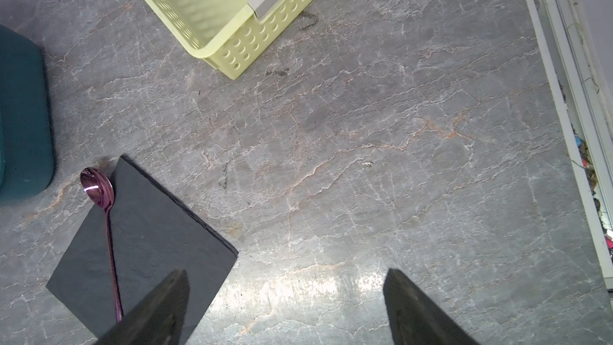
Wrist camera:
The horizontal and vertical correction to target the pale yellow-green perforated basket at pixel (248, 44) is 3.6 centimeters to the left and 7.0 centimeters up.
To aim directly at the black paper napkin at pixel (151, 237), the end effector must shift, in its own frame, down.
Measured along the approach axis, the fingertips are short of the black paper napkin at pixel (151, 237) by 15.4 centimeters.
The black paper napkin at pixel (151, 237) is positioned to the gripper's left.
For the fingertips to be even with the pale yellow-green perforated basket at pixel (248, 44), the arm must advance 20.7 centimeters.
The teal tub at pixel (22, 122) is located 39.7 centimeters from the end effector's fingertips.
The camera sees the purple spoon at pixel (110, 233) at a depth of 30.1 centimeters.
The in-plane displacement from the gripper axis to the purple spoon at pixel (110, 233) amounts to 22.5 centimeters to the left and 13.9 centimeters down.
